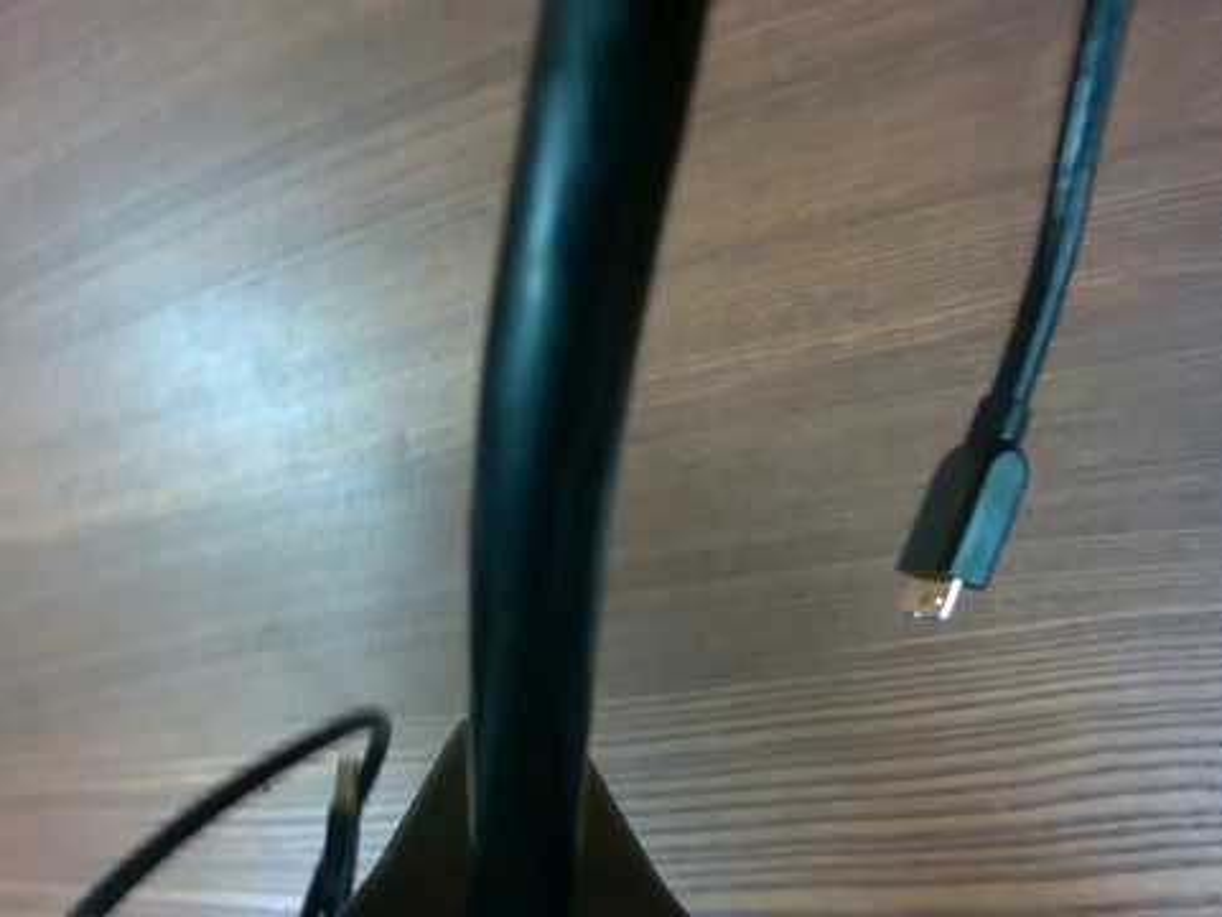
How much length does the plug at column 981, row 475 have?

7.9cm, roughly.

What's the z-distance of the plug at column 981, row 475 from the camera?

32.5cm from the camera.

